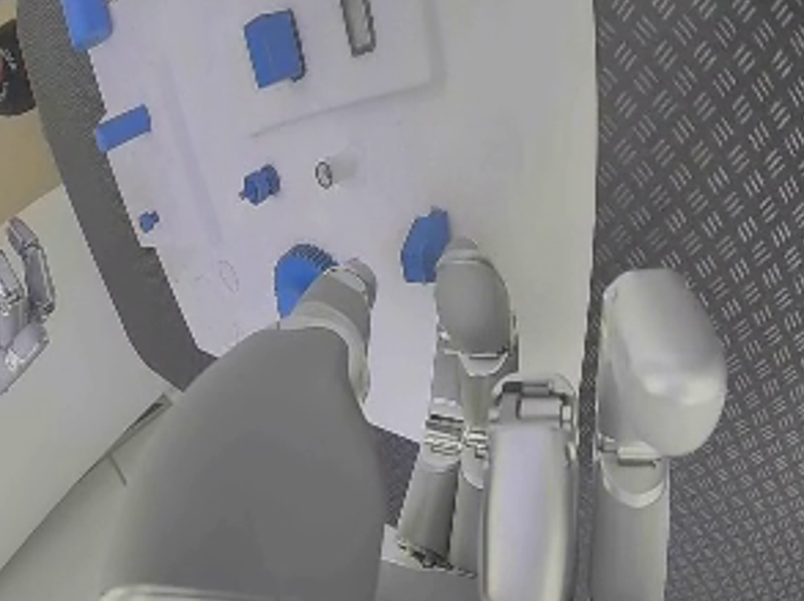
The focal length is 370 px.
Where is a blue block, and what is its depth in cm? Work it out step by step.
Position in the image: (273, 39)
Edges: (266, 14), (282, 80)
Size in pixels = sqrt((282 - 266)^2 + (80 - 14)^2) = 68 px
Physical size: about 2.3 cm
Depth = focal length * physical size / size in pixels = 370 * 2.3 / 68 = 12.5 cm
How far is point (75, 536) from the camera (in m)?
1.03
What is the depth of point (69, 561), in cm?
96.4
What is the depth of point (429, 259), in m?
0.14
